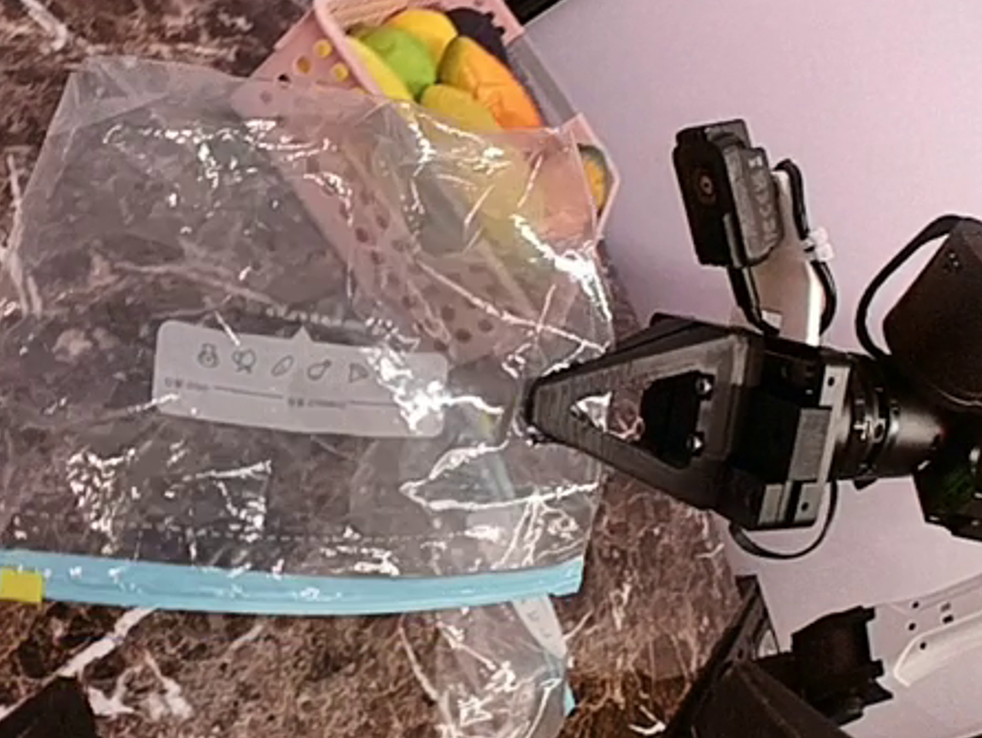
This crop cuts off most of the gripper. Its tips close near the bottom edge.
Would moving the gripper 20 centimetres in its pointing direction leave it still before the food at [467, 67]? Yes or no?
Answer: yes
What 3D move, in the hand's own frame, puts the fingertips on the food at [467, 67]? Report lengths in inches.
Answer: right 1.7 inches / up 2.0 inches / forward 15.8 inches
